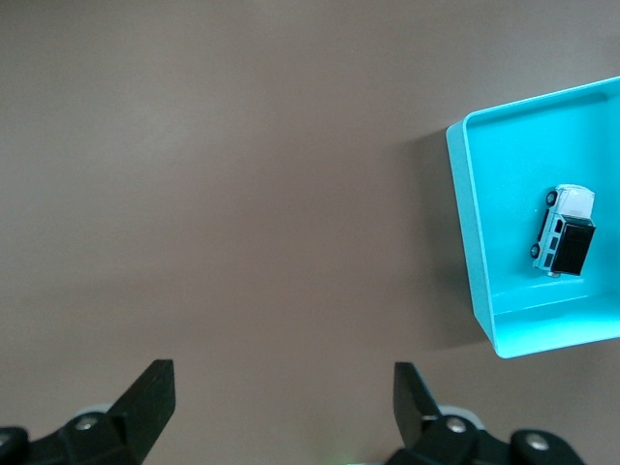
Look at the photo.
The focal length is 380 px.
[request] What's the distance to the spot at pixel (457, 196) from the camera position? A rough figure will do.
[reply] The spot at pixel (457, 196) sits 53cm from the camera.
[request] Estimate, in the real 3D scene, the distance from the spot at pixel (113, 357) to the spot at pixel (489, 343). A rough figure will do.
[reply] Between the spot at pixel (113, 357) and the spot at pixel (489, 343), the distance is 61cm.
[request] What's the depth to the spot at pixel (306, 380)? A rough figure will do.
[reply] Measured from the camera, the spot at pixel (306, 380) is 61cm away.
